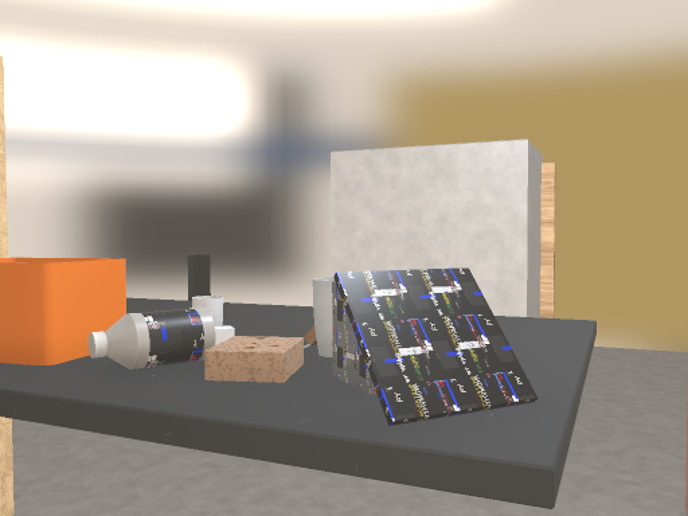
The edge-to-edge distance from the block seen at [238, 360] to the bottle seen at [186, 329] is 0.020 m.
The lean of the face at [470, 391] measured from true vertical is 42°.
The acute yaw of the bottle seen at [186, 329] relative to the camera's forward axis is 53°.
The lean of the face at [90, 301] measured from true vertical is 0°.
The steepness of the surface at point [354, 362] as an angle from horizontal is 90°.
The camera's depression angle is 2°.
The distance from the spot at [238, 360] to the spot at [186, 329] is 0.109 m.
